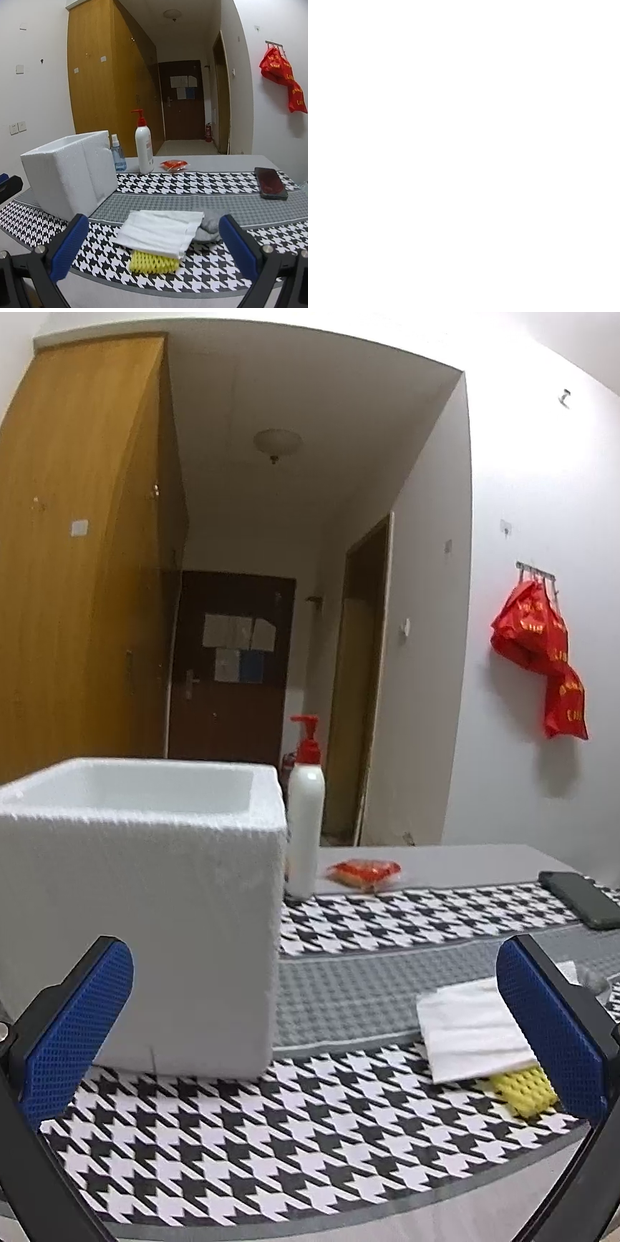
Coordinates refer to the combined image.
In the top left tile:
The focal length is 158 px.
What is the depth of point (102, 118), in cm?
152.3
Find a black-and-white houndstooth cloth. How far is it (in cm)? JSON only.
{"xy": [179, 184], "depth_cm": 41.7}
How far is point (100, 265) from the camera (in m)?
0.202
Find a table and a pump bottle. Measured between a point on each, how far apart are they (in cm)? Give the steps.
Table: at (217, 160), depth ≈ 54.1 cm
Pump bottle: at (144, 147), depth ≈ 46.5 cm
Gap in the image plane ≈ 26.3 cm
Depth gap = 54.1 - 46.5 = 7.6 cm
Straight-line distance = √(gap in the image plane² + depth gap²) = √(26.3² + 7.6²) = 27.4 cm
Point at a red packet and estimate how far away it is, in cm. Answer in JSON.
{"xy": [173, 164], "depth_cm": 48.4}
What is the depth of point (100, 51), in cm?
121.3
